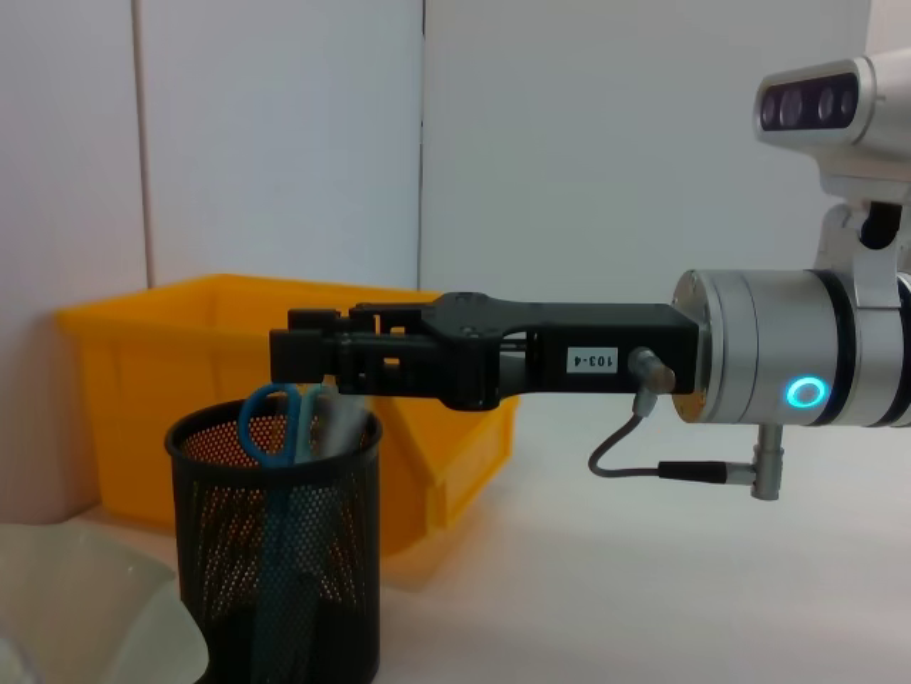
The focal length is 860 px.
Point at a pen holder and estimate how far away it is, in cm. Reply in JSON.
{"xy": [276, 542], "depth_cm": 31.1}
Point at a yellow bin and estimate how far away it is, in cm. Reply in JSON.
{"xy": [168, 352], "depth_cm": 44.2}
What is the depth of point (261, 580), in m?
0.32
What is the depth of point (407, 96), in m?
0.83
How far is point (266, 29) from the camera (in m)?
0.61
